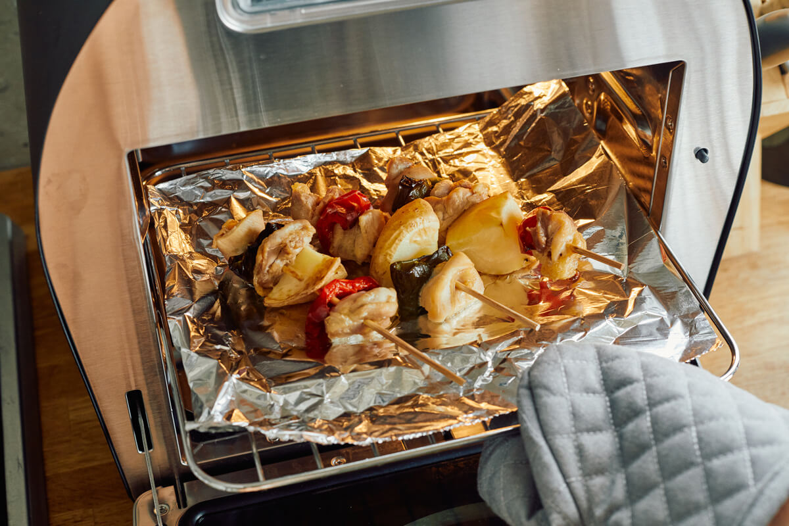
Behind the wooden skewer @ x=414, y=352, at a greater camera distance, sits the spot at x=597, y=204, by 11 cm.
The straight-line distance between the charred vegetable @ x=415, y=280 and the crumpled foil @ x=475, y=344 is 5 cm.
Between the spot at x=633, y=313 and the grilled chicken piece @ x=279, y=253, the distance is 21 cm.
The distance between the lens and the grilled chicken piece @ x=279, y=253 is 60 cm.
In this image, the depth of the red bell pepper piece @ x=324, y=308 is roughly 57 cm.
